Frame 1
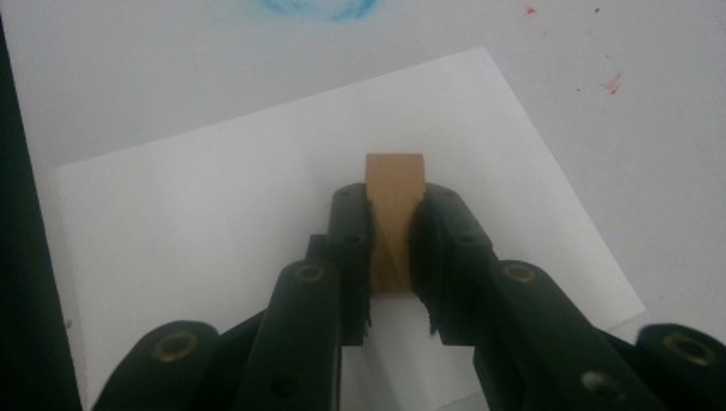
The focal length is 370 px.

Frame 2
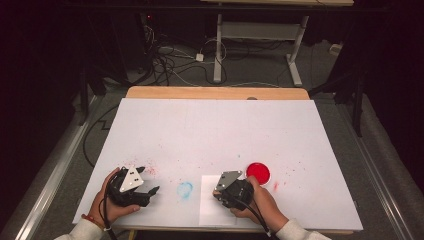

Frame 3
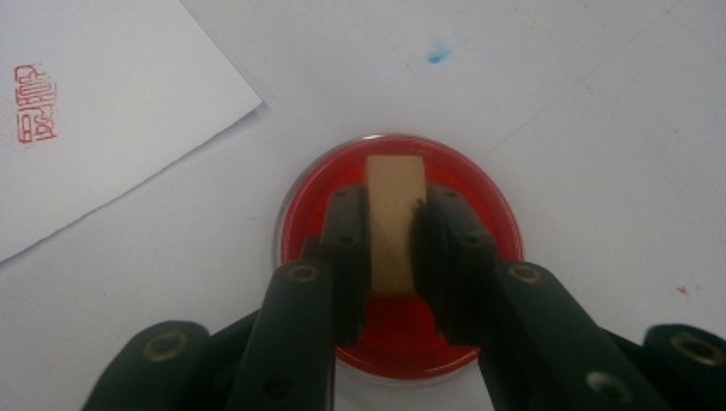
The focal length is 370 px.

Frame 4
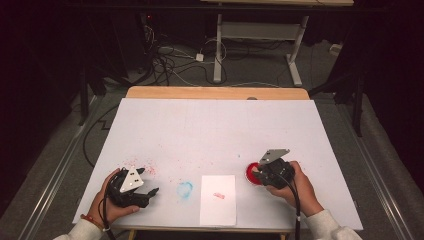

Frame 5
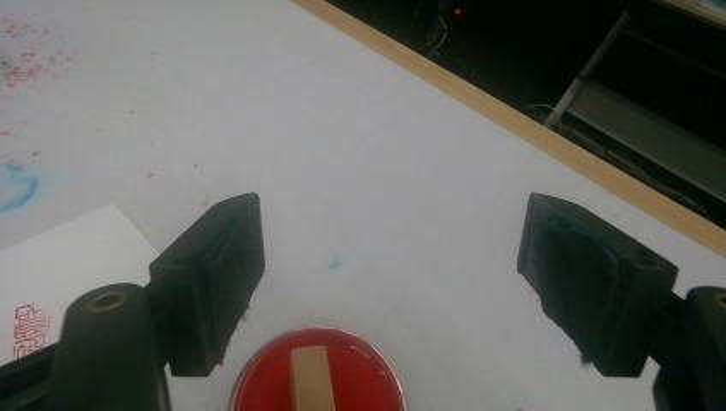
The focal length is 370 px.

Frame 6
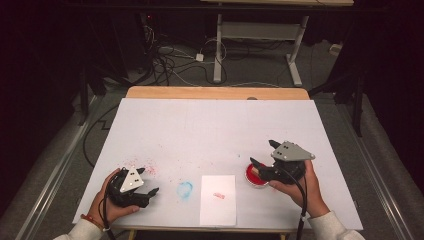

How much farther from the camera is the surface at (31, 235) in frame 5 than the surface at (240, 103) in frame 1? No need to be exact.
8 cm.

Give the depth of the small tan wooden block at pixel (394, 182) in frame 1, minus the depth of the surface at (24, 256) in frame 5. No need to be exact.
-10 cm.

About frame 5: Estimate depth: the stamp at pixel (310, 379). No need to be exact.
15 cm.

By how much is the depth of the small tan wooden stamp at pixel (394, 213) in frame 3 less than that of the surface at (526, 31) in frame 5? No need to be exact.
138 cm.

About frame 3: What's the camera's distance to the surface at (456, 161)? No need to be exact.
12 cm.

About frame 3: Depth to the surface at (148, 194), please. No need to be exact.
13 cm.

